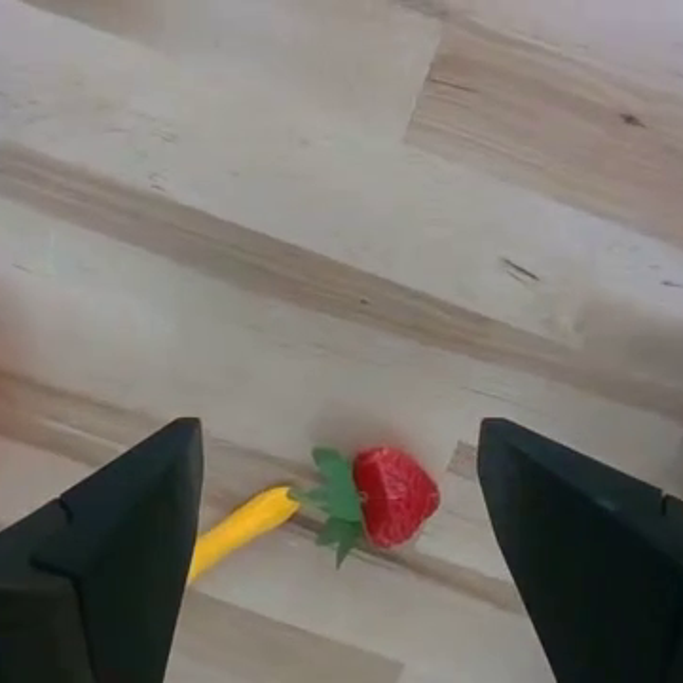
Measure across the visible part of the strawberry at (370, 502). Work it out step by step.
Real size ≈ 3.2 cm
Opposite edges: (345, 458), (394, 545)
Size in the image = √((394 - 345)² + (545 - 458)²) = 100 px
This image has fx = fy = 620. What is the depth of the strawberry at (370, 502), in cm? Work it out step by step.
Distance from the camera = focal length · real size / size in the image = 620 · 3.2 / 100 = 19.8 cm
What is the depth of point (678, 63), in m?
0.201
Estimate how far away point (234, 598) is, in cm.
22.9
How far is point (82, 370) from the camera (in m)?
0.218
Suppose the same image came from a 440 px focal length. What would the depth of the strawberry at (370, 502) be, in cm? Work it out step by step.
Distance from the camera = focal length · real size / size in the image = 440 · 3.2 / 100 = 14.1 cm
